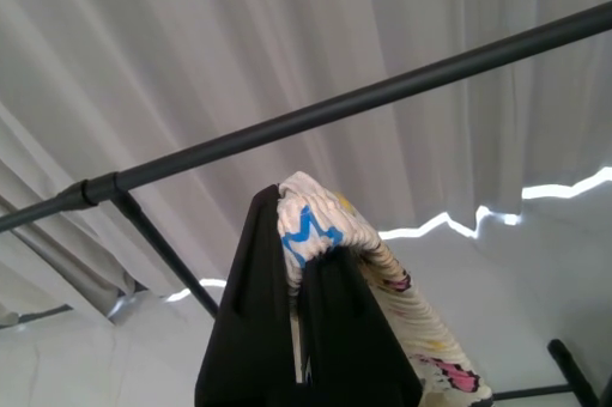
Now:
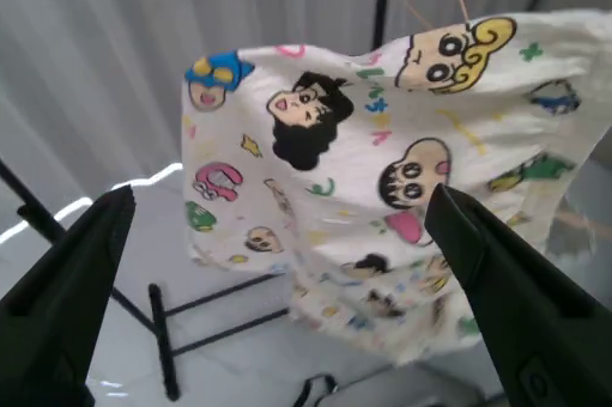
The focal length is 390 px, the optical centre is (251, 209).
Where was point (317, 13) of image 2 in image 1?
[543, 91]
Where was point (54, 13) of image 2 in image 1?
[253, 109]
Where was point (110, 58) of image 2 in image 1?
[298, 144]
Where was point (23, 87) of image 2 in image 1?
[217, 171]
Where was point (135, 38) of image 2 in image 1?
[325, 127]
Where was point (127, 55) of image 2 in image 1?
[315, 142]
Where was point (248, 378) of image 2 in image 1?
out of view
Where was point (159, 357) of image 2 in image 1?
out of view
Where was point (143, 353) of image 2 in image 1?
out of view
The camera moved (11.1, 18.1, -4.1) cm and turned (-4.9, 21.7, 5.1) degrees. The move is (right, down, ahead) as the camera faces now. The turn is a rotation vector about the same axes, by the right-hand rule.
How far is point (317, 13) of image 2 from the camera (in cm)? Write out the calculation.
Match in image 1: (543, 91)
Lens distortion: small
With the camera's turn undone = (543, 91) rotated by (4.9, -21.7, -5.1) degrees = (351, 61)
Parallax in y = 61 - 13 = 48 px
Pixels from centre = 61 - 209 = -148 px
Depth = (focal length * move down - pixels from centre * move ahead) / parallax = (390 * 18.1 - (-148) * (-4.1)) / 48 = (7059 - 606.8) / 48 = 6452.2 / 48 = 134.4 cm
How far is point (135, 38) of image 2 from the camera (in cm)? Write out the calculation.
Match in image 1: (325, 127)
Lens distortion: small
With the camera's turn undone = (325, 127) rotated by (4.9, -21.7, -5.1) degrees = (166, 91)
Parallax in y = 91 - 38 = 53 px
Pixels from centre = 91 - 209 = -118 px
Depth = (focal length * move down - pixels from centre * move ahead) / parallax = (390 * 18.1 - (-118) * (-4.1)) / 53 = (7059 - 483.8) / 53 = 6575.2 / 53 = 124.1 cm
